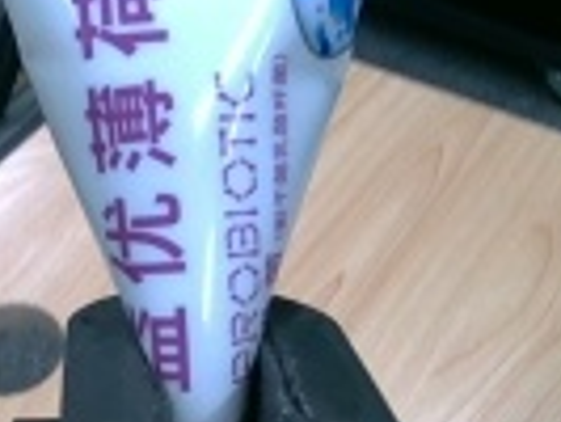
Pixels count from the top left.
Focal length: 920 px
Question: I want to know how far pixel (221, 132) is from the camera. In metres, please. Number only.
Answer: 0.082

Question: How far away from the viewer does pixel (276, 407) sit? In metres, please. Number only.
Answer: 0.086

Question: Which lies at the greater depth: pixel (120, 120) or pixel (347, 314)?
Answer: pixel (347, 314)

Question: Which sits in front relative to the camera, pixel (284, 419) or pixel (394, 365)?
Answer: pixel (284, 419)

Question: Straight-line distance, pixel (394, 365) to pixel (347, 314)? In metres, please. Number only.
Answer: 0.031

